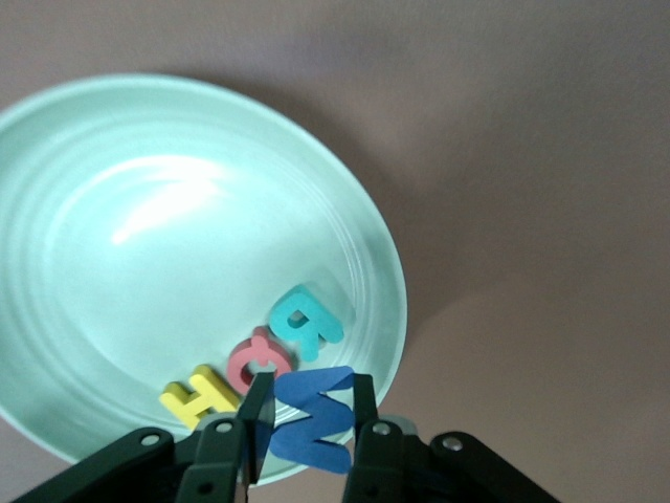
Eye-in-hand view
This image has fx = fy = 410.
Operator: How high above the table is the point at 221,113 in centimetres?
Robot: 1.6
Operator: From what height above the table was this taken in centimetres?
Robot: 18.4
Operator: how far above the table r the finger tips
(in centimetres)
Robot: 5.2
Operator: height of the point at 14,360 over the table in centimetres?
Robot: 1.8
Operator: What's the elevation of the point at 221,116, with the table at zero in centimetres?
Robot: 1.5
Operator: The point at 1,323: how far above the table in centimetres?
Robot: 1.6
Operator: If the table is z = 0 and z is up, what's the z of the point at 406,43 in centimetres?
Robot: 0.0
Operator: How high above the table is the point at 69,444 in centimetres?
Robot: 2.6
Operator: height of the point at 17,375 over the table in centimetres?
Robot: 2.0
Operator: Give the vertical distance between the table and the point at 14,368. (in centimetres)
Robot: 2.0
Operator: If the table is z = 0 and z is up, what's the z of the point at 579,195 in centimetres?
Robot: 0.0
